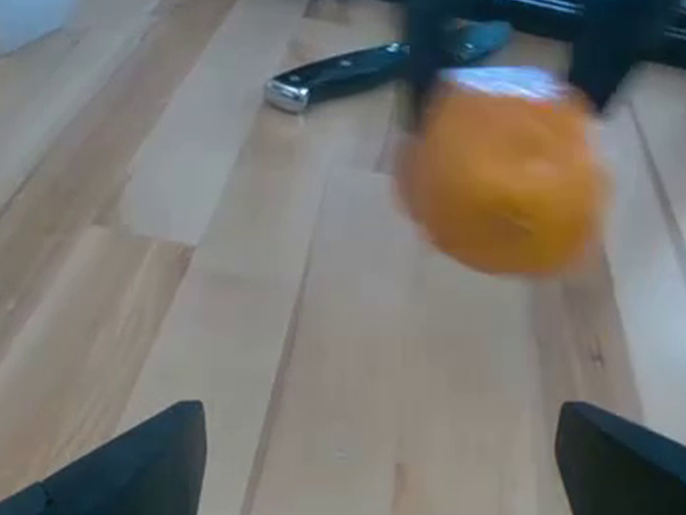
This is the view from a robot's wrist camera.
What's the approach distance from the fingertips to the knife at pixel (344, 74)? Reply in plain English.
The gripper's remaining advance to be level with the knife at pixel (344, 74) is 28.3 cm.
